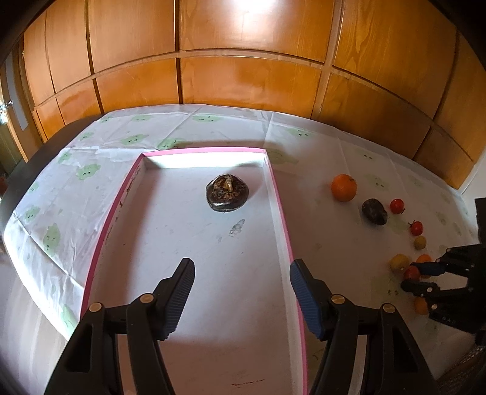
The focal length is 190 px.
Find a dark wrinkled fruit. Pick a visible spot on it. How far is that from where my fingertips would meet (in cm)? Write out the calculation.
Where the fingertips would meet: pixel (241, 260), depth ≈ 13.1 cm
Dark wrinkled fruit: pixel (228, 193), depth ≈ 20.0 cm
Ahead = object depth - fingertip depth = 20.0 - 13.1 = 6.9 cm
Right of the fingertips ≈ -1.4 cm
Down from the fingertips ≈ -5.5 cm
Distance = √(ahead² + right² + down²) = √(6.9² + (-1.4)² + (-5.5)²) = 8.9 cm
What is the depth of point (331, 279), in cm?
17.1
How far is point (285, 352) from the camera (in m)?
0.124
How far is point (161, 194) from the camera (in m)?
0.226
